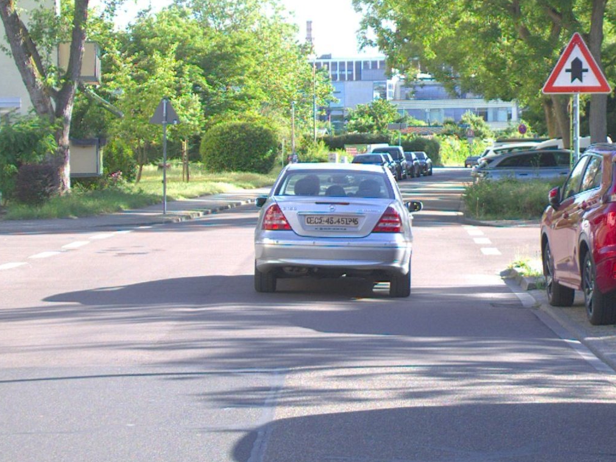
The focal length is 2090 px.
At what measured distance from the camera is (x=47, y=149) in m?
50.5

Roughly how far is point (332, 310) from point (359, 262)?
2.71 feet

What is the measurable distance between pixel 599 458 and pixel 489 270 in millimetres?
16876

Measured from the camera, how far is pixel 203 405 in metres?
12.9

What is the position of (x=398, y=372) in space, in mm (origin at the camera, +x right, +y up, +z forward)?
(641, -996, 14887)

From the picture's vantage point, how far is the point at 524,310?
2130cm

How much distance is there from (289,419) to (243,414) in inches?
12.1

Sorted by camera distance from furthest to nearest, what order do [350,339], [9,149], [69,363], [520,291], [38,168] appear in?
[9,149]
[38,168]
[520,291]
[350,339]
[69,363]

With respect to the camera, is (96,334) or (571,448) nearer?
(571,448)

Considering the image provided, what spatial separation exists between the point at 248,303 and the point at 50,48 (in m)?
36.0

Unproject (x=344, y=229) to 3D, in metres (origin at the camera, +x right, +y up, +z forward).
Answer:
(0.37, 0.01, 21.30)

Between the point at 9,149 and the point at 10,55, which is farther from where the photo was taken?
the point at 10,55

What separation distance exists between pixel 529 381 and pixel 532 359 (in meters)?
1.72

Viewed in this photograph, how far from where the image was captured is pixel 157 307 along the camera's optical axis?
2111 cm

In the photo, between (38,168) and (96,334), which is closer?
(96,334)

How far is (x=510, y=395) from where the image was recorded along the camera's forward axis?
13.5 m

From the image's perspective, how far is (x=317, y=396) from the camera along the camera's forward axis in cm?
1342

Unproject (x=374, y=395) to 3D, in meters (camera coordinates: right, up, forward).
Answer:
(0.42, -1.05, 13.36)

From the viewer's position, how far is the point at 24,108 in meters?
55.5

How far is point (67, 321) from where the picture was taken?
1964cm

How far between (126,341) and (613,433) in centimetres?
652

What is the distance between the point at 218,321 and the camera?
19186 millimetres

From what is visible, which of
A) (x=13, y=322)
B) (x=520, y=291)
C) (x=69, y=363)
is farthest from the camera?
(x=520, y=291)
